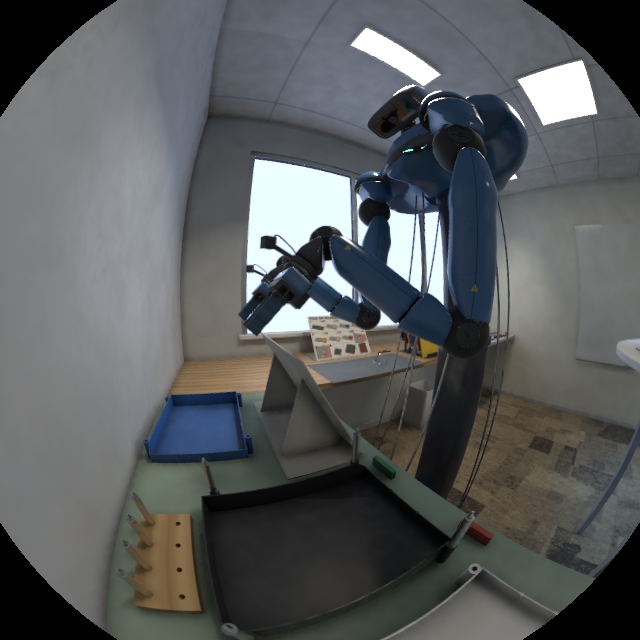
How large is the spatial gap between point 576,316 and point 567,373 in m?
0.649

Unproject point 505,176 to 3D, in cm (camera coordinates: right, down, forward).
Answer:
(49.1, -38.0, 37.5)

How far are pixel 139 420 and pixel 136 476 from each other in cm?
17.3

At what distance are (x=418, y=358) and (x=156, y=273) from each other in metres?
1.509

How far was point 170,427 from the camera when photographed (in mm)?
530

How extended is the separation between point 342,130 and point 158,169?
5.326ft

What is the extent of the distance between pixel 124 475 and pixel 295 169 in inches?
77.55

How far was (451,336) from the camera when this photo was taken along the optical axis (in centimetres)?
32.6

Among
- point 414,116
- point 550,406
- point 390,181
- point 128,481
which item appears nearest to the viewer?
point 128,481

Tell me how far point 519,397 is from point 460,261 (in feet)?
10.051

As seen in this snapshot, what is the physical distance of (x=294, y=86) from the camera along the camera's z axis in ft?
3.109

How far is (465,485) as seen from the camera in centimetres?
100.3

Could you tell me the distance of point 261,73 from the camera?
79.2 cm

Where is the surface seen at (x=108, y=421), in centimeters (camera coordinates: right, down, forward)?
(-41.4, 19.9, 27.7)

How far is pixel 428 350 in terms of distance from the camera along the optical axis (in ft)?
4.604

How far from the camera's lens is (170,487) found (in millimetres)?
309

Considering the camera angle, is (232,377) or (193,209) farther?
(193,209)

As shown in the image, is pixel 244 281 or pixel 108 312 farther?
pixel 244 281

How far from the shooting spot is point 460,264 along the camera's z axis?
0.311m

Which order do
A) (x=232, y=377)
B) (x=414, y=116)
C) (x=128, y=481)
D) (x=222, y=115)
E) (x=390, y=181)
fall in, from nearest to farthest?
1. (x=128, y=481)
2. (x=414, y=116)
3. (x=390, y=181)
4. (x=232, y=377)
5. (x=222, y=115)

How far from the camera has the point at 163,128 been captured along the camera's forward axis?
436 millimetres

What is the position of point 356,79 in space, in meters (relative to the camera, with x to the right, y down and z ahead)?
(0.237, -1.559, 0.872)

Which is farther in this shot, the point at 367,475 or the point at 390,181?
the point at 390,181
